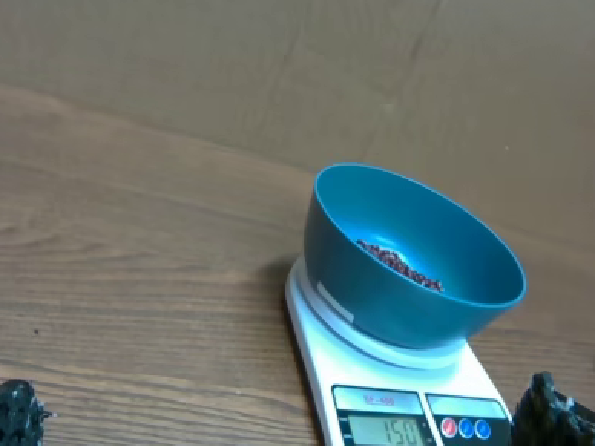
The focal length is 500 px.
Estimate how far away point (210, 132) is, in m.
0.61
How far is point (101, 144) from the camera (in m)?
0.50
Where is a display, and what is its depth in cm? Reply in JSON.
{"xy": [378, 431], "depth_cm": 30.2}
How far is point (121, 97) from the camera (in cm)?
56.5
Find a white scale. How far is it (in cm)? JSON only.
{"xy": [414, 417], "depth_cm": 32.2}
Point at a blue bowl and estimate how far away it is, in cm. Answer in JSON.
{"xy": [373, 207], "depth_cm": 43.6}
